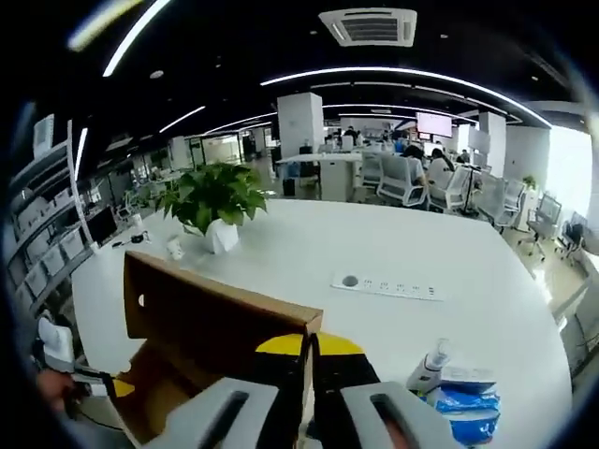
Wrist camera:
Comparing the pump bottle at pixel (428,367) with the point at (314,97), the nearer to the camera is the pump bottle at pixel (428,367).
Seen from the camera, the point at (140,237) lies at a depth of 82 centimeters.
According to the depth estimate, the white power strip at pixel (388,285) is 45 centimeters from the camera.
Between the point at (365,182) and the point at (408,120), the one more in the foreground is the point at (365,182).
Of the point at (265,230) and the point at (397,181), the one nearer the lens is the point at (265,230).
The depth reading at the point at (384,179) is 230 centimeters.
